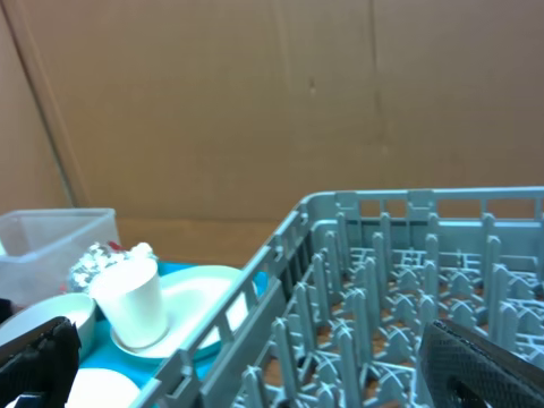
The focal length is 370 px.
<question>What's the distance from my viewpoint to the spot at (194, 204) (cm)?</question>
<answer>Approx. 81.7 centimetres.</answer>
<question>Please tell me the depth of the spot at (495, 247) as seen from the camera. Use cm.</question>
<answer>Approx. 35.9 centimetres.</answer>
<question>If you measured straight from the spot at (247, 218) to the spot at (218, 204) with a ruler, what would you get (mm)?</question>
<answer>Approx. 73 millimetres.</answer>
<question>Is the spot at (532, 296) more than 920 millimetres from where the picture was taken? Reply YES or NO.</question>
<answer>NO.</answer>
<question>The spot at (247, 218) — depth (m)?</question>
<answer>Approx. 0.765 metres.</answer>
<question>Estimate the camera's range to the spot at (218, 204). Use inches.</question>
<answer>Approx. 30.9 inches.</answer>
